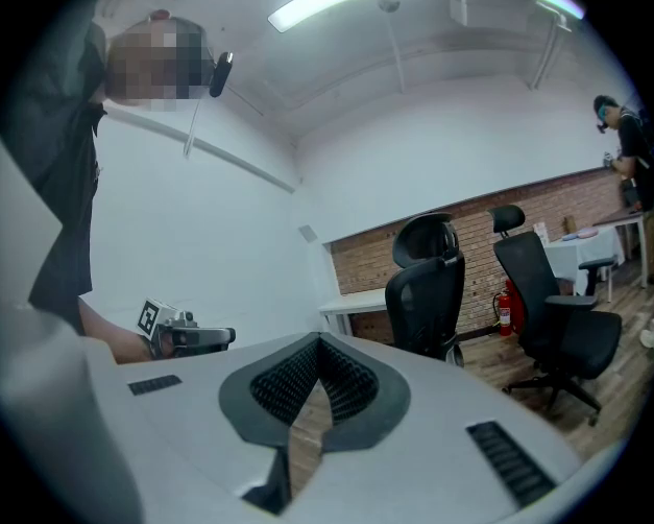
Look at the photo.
How far away from the viewer does the chair seen at [428, 294] sit? Tell me briefly.
The depth is 50 cm.
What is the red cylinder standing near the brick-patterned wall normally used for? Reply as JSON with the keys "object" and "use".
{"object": "fire extinguisher", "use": "putting out small fires"}
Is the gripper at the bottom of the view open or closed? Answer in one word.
Open
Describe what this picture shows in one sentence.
A wide-angle view from a gripper shows a room with white walls and a strip of brick-patterned wall, black office chairs, tables, a fire extinguisher and two people, one close on the left and one in the background on the right.
Estimate depth: the desk seen at [357, 303]. Tell me briefly.
The camera is 132 cm from the desk seen at [357, 303].
